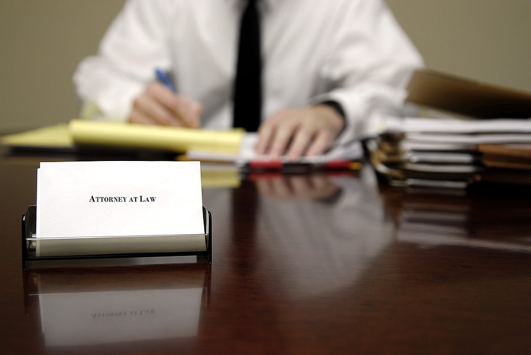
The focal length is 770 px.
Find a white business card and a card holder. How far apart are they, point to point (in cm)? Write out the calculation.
White business card: at (118, 199), depth: about 41.2 cm
Card holder: at (112, 243), depth: about 41.1 cm
Difference across the image: about 2.4 cm
Depth difference = 41.2 - 41.1 = 0.1 cm
Total distance = sqrt(difference across the image^2 + depth difference^2) = sqrt(2.4^2 + 0.1^2) = 2.4 cm
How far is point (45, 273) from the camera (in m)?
0.402
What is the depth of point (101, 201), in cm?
41.0
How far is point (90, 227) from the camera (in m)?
0.404
